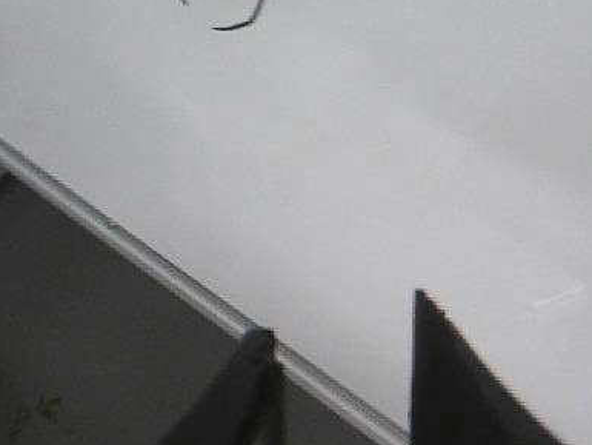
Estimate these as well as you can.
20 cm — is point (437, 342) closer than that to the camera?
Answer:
Yep
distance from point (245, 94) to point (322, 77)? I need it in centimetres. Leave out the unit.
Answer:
4.9
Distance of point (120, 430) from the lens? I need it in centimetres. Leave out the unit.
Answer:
113.1
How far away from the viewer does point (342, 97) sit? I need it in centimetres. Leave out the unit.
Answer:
35.5
